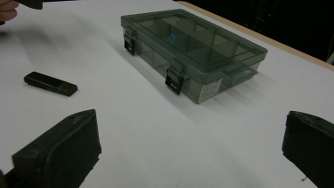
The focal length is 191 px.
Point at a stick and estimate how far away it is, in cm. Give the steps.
Location: (51, 85)
Endpoints: (26, 76), (75, 91)
Span in pixels = sqrt((75 - 26)**2 + (91 - 76)**2) = 51 px
Physical span ~ 6.3 cm
Distance = focal length * physical span / span in pixels = 191 * 6.3 / 51 = 23.6 cm
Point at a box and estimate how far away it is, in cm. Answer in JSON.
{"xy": [195, 44], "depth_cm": 28.5}
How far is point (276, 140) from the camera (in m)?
0.207
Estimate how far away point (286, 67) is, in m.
0.335
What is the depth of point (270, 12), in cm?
180.0
